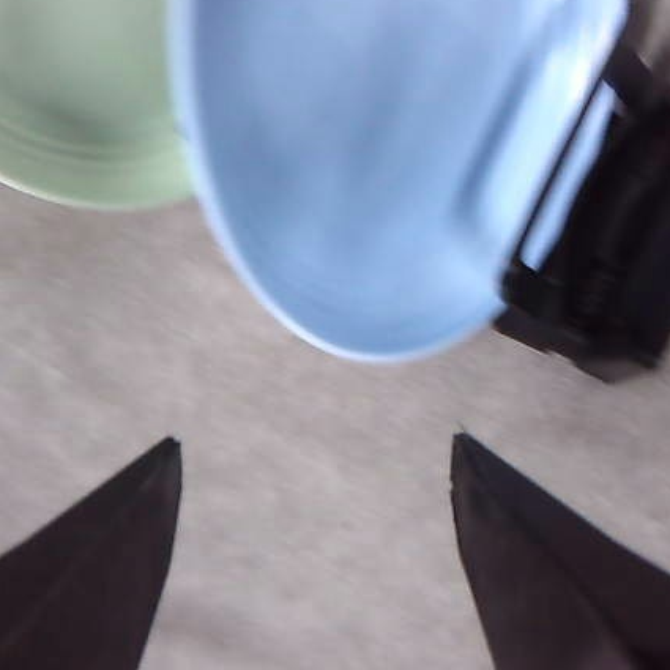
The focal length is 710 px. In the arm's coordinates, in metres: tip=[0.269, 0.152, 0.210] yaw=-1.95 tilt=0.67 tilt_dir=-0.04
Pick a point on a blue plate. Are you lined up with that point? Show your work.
Blue plate: pixel (379, 120)
Spot straight below the gripper: (425, 468)
Error right in the picture ≈ -0.004 m
Error up in the picture ≈ 0.118 m
Picture right, in the arm's axes = (cos(yaw), sin(yaw)) = (cos(-1.95), sin(-1.95)) = (-0.370, -0.929)
Picture up, in the arm's axes = (-sin(yaw), cos(yaw)) = (0.929, -0.370)
Move = error right × picture right + error up × picture up = -0.004 × (-0.370, -0.929) + 0.118 × (0.929, -0.370) = (0.111, -0.040) m
Goal = tip + move = (0.269, 0.152) + (0.111, -0.040) = (0.380, 0.112) m
Distance to move = √(0.111² + (-0.040)²) = 0.118 m
Lined up (within 0.02 m)? 0.118 ≥ 0.02, so no
